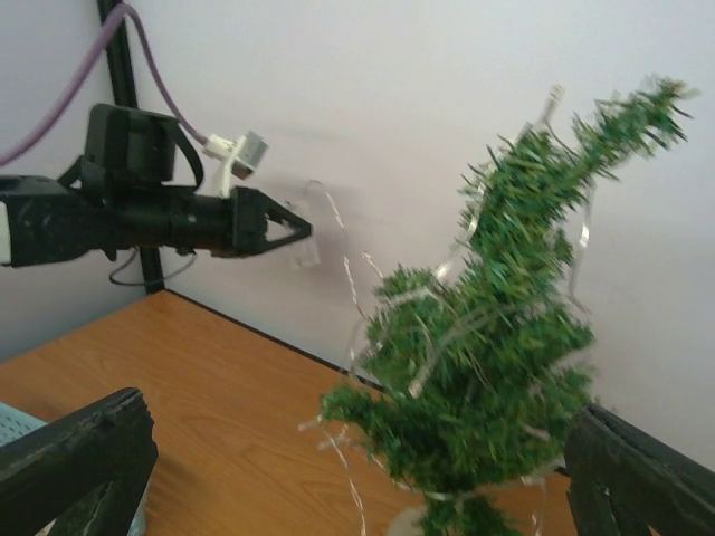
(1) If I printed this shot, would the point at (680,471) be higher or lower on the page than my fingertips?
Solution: Lower
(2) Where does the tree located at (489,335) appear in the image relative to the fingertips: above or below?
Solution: Above
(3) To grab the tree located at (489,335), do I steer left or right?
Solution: Right
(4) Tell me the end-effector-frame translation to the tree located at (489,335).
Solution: Right by 80 mm, then down by 94 mm, then forward by 156 mm
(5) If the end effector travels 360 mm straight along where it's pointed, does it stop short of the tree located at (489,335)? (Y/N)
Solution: N
